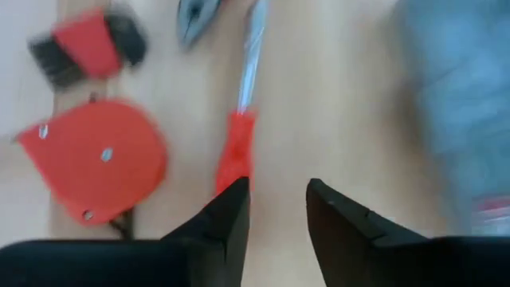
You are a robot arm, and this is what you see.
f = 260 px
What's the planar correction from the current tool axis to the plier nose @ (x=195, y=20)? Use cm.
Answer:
4.6 cm left; 7.3 cm up.
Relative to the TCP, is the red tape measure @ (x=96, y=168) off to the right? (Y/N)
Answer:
N.
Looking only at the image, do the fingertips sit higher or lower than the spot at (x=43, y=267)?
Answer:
Higher.
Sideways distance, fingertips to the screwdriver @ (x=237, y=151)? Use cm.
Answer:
2.2 cm left.
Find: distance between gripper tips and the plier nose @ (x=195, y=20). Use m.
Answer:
About 0.111 m.
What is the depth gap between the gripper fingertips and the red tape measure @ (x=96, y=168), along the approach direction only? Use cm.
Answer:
About 1.9 cm.
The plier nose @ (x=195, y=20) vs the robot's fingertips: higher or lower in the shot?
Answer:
Higher.
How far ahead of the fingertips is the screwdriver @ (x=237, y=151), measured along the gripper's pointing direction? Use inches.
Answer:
About 2.0 in.
